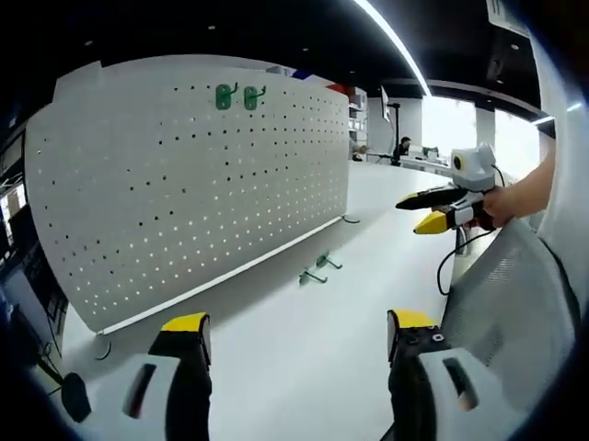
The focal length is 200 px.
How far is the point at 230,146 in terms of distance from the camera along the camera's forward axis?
281 mm

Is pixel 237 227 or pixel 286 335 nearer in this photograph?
pixel 286 335

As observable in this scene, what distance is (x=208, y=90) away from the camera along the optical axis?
21.9cm

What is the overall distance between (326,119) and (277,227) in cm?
28.3

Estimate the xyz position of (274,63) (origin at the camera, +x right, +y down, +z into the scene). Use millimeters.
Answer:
(-396, -2855, 2565)

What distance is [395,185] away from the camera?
1010 mm

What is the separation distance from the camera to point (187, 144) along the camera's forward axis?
23.0 centimetres

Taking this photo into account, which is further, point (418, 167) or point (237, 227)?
point (418, 167)

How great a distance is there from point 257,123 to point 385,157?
206.4 centimetres

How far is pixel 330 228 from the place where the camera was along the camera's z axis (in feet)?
1.741

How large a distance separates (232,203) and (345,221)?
358 mm

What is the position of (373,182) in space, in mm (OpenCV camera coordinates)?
(440, -244, 1049)

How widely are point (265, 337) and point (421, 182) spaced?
131.7 centimetres

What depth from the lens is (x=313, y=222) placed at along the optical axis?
49.4cm

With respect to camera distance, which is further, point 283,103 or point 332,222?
point 332,222

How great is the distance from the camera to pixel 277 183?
37.3 centimetres

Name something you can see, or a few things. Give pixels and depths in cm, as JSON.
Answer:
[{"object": "pegboard", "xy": [193, 175], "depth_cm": 25.3}]

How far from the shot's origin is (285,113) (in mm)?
334
